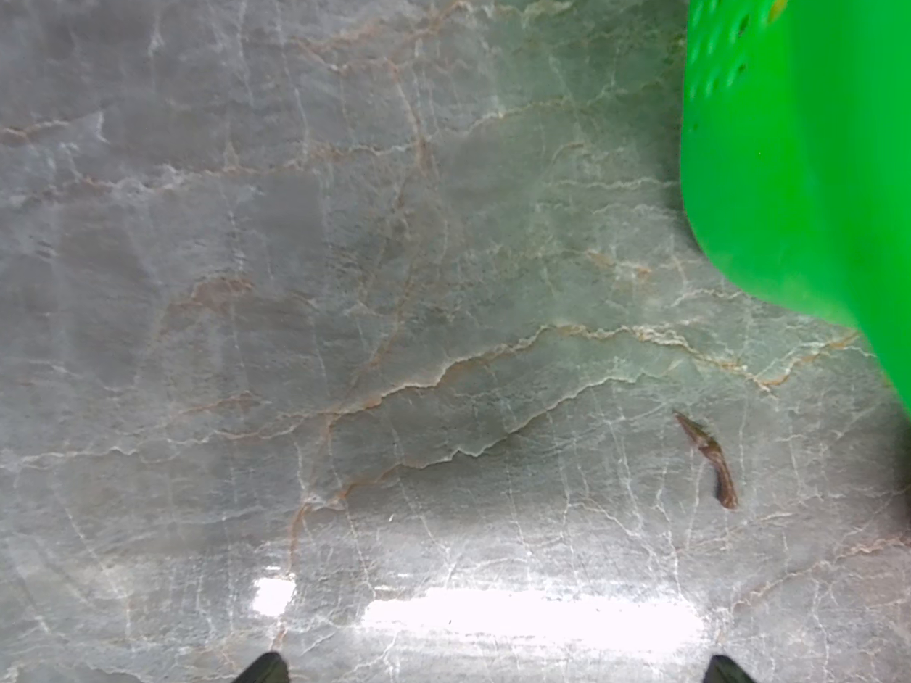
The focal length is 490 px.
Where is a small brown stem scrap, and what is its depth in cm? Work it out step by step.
Pixel: (706, 442)
Opposite edges: (692, 421), (736, 506)
Apparent size = √((736 - 692)² + (506 - 421)²) = 96 px
True size ≈ 2.8 cm
Distance = focal length · true size / apparent size = 490 · 2.8 / 96 = 14.3 cm
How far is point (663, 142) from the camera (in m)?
0.129
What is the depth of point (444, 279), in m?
0.126
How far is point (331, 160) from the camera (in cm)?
11.9
